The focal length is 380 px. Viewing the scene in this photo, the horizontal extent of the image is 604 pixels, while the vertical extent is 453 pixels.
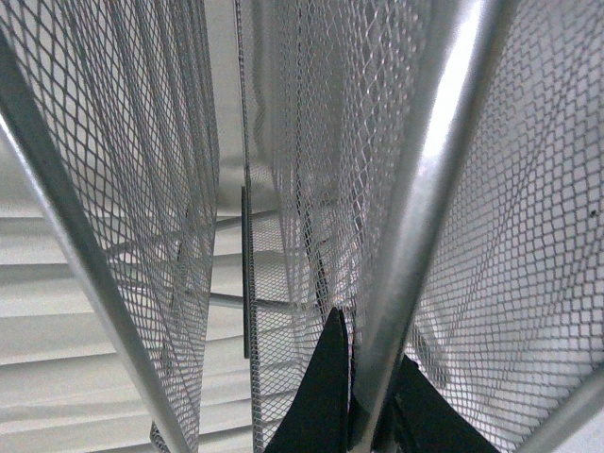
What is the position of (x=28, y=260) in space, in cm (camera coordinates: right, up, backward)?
(-32.3, -3.4, -44.0)

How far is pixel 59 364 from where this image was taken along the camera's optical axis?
55.3 centimetres

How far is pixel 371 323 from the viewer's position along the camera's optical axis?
68mm

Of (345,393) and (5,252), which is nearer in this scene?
(345,393)

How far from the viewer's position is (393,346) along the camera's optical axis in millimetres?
68

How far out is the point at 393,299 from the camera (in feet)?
0.21

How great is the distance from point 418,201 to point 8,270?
540 mm

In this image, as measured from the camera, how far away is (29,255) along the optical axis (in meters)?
0.44

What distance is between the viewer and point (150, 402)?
106 mm

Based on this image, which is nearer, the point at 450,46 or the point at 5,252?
the point at 450,46

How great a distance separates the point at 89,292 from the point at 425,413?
2.75 inches

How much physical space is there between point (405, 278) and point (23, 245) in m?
0.50

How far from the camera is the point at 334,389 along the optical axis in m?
0.07

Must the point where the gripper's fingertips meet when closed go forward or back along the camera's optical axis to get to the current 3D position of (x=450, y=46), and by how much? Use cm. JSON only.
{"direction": "back", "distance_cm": 5.2}

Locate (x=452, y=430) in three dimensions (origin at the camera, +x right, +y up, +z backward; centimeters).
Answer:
(2.5, -3.3, -6.1)

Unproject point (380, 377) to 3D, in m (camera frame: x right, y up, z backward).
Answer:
(0.015, -0.028, -0.070)

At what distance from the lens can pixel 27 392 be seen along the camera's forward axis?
1.844 ft

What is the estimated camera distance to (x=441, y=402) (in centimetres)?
6.6

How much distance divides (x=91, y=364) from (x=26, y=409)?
0.429ft

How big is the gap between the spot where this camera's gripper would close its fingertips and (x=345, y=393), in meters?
0.03

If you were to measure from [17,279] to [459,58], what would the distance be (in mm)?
556

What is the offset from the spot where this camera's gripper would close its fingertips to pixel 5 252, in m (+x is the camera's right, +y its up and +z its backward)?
(-0.351, -0.002, -0.329)
